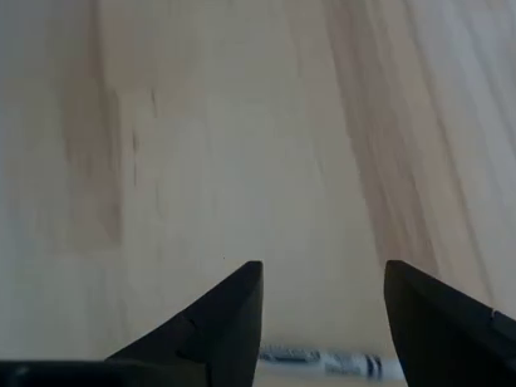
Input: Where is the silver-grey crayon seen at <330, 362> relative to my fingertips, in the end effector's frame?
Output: Right 0.007m; down 0.066m; forward 0.040m
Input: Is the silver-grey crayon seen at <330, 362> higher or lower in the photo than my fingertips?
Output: Lower
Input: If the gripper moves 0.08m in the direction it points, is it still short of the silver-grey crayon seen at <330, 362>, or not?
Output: No
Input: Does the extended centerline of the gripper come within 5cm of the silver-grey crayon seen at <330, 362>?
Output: No
